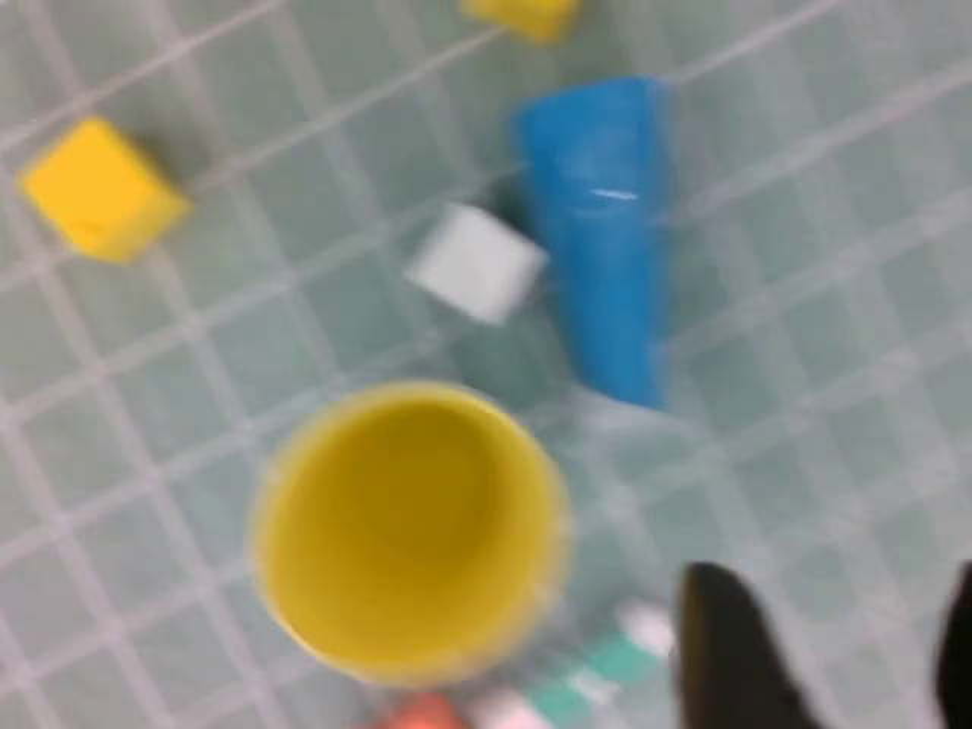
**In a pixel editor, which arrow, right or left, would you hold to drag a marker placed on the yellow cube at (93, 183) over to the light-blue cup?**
Right.

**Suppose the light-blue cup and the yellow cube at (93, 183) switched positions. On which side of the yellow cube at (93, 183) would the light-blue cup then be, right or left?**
Left.

